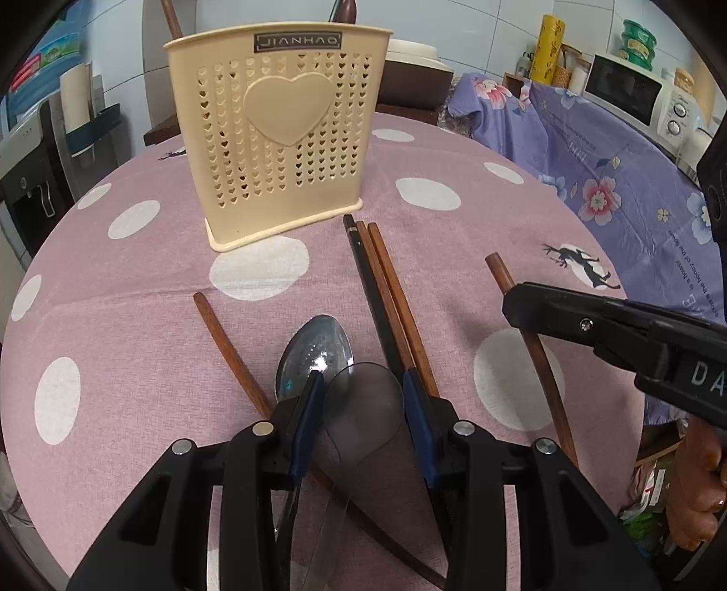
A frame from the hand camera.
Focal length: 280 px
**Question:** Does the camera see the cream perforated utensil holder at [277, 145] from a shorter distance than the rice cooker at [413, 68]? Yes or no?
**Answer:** yes

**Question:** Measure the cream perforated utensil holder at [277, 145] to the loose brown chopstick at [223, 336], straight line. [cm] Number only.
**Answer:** 12.0

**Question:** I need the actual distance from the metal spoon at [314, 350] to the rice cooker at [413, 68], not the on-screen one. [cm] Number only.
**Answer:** 66.9

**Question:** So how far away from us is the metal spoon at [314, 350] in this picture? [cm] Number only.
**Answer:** 12.6

